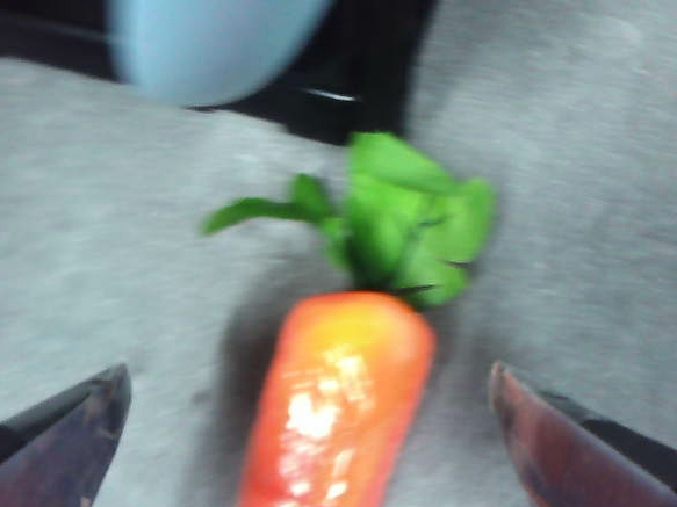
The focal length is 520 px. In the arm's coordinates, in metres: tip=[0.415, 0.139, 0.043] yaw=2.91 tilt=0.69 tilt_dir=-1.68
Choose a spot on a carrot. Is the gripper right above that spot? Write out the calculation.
Carrot: pixel (336, 393)
Going straight down, the gripper lands at: (314, 377)
Gap right in the picture ~ 0.006 m
Gap up in the picture ~ -0.005 m
Picture right, in the arm's axes = (cos(yaw), sin(yaw)) = (cos(2.91), sin(2.91)) = (-0.973, 0.230)
Picture up, in the arm's axes = (-sin(yaw), cos(yaw)) = (-0.230, -0.973)
Move = gap right * picture right + gap up * picture up = 0.006 * (-0.973, 0.230) + (-0.005) * (-0.230, -0.973) = (-0.005, 0.006) m
Goal = tip + move = (0.415, 0.139) + (-0.005, 0.006) = (0.410, 0.145) m
Length of the move = sqrt((-0.005)**2 + 0.006**2) = 0.008 m
Lined up (within 0.02 m)? 0.008 < 0.02, so yes
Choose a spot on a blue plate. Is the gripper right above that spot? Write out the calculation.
Blue plate: pixel (214, 41)
Going straight down, the gripper lands at: (314, 377)
Gap right in the picture ~ -0.014 m
Gap up in the picture ~ 0.056 m
Picture right, in the arm's axes = (cos(yaw), sin(yaw)) = (cos(2.91), sin(2.91)) = (-0.973, 0.230)
Picture up, in the arm's axes = (-sin(yaw), cos(yaw)) = (-0.230, -0.973)
Move = gap right * picture right + gap up * picture up = -0.014 * (-0.973, 0.230) + 0.056 * (-0.230, -0.973) = (0.001, -0.058) m
Goal = tip + move = (0.415, 0.139) + (0.001, -0.058) = (0.416, 0.081) m
Length of the move = sqrt(0.001**2 + (-0.058)**2) = 0.058 m
Lined up (within 0.02 m)? 0.058 >= 0.02, so no
